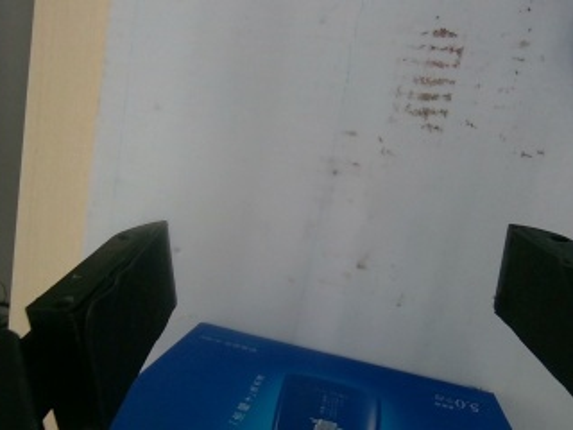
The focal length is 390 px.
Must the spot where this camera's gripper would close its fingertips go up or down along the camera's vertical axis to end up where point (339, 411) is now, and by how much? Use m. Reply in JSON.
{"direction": "down", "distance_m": 0.116}

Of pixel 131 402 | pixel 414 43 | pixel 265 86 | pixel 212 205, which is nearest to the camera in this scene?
pixel 131 402

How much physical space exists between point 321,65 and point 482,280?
0.20 m

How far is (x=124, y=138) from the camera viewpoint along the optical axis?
333 mm

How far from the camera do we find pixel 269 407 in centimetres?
23.6

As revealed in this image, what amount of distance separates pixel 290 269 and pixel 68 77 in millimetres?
262

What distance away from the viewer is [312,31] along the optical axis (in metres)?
0.29

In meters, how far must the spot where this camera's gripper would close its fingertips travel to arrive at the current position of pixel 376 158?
0.19

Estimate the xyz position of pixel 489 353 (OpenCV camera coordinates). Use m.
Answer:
(0.156, 0.107, 0.293)

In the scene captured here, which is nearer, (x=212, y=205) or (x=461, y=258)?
(x=461, y=258)

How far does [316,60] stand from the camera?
293 mm

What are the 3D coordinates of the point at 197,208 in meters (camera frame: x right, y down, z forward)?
(-0.074, -0.005, 0.327)

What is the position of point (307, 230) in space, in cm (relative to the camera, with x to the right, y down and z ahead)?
(1.6, 1.2, 31.0)

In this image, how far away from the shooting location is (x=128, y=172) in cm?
33.6

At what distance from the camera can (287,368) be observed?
282 millimetres

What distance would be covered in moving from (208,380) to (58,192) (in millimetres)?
240

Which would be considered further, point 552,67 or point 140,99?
point 140,99

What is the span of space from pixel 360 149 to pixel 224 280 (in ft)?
0.51

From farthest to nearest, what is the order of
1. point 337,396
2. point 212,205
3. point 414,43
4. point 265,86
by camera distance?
point 212,205, point 265,86, point 414,43, point 337,396

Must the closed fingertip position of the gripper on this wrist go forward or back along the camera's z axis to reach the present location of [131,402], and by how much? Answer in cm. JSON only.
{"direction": "forward", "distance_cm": 11.7}

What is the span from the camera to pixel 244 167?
0.31 meters

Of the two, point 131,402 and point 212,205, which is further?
point 212,205

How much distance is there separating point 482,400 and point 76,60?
0.43 m

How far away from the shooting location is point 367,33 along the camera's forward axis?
0.928 ft

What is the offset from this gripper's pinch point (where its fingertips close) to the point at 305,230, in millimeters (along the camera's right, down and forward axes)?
(3, 4, 197)

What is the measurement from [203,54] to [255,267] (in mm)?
176

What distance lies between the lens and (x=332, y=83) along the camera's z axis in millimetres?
292
